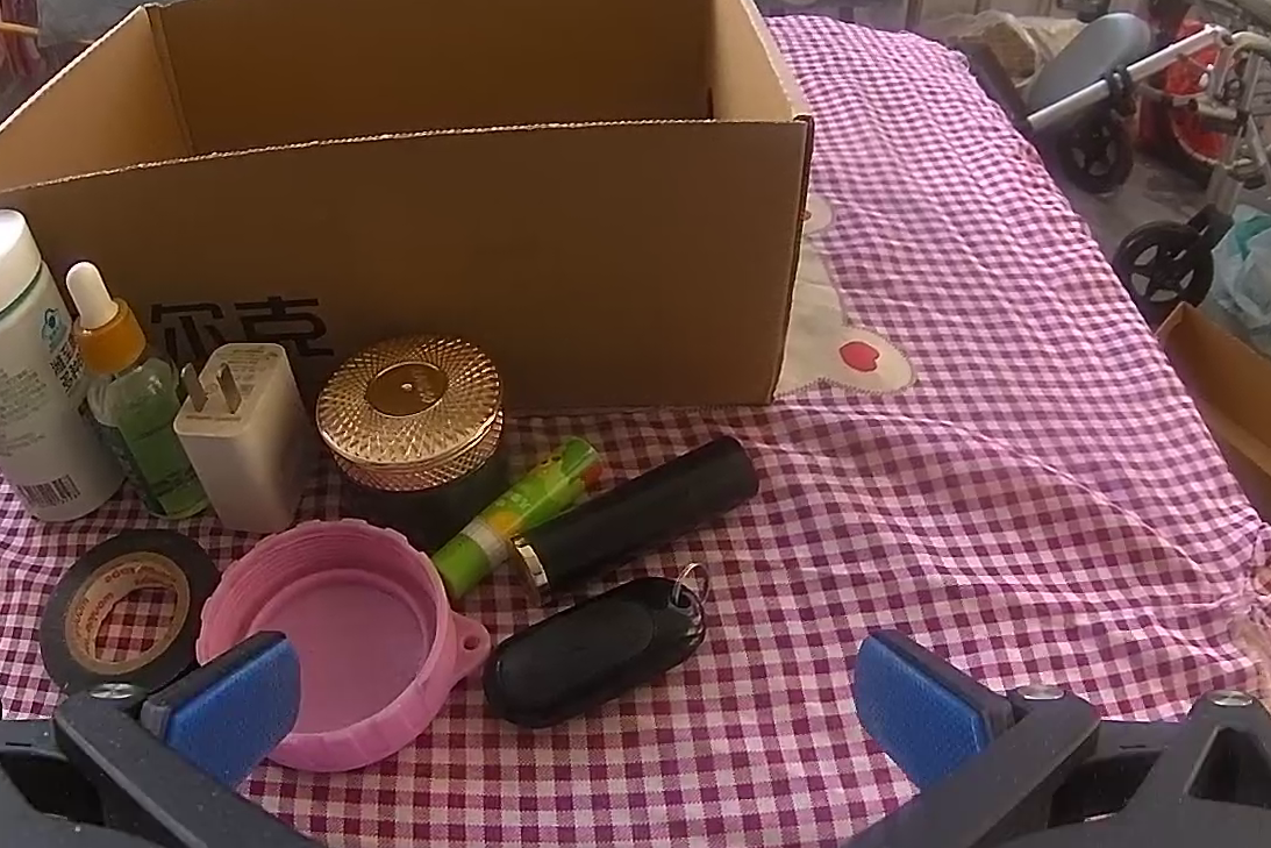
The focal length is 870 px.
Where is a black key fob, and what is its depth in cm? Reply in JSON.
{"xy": [588, 663], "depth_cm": 21.7}
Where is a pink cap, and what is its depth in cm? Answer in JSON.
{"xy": [344, 640], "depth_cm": 23.5}
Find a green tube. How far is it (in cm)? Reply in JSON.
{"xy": [519, 524], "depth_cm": 25.2}
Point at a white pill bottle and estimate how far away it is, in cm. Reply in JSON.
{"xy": [1, 367], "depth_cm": 22.5}
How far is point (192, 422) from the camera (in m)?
0.241
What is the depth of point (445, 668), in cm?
21.5
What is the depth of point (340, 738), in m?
0.195
